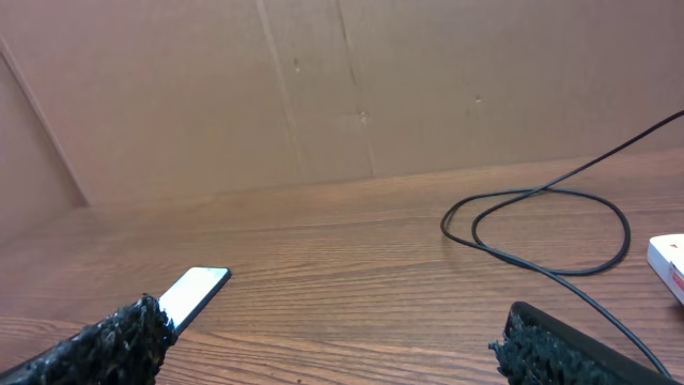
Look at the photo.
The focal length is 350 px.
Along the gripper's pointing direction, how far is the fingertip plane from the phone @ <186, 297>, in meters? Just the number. 0.272
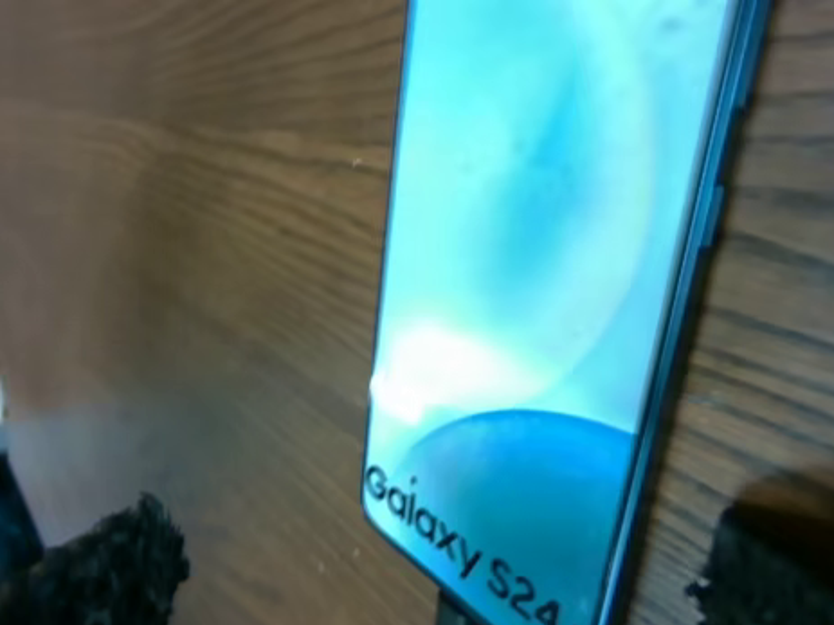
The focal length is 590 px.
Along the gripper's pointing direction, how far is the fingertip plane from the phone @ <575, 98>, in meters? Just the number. 0.035
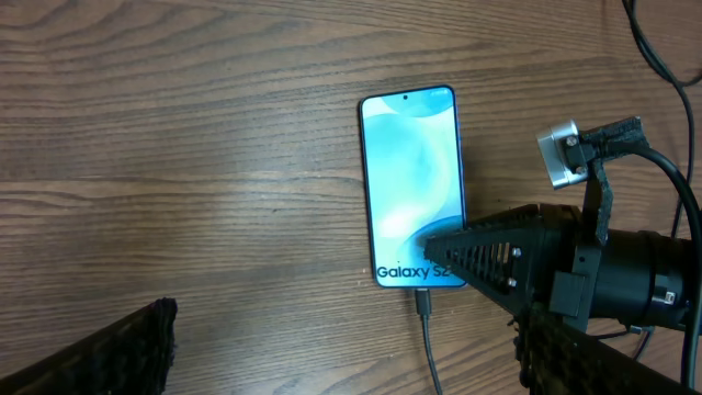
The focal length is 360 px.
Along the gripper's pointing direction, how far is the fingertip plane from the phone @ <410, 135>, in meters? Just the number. 0.216
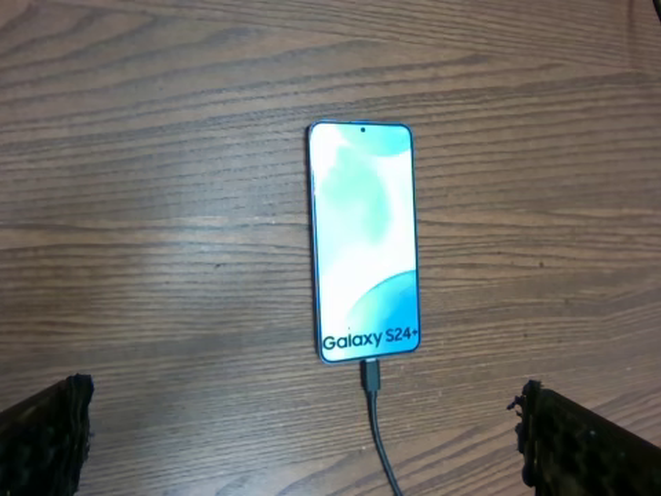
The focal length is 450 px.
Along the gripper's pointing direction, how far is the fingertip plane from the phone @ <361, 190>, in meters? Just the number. 0.213
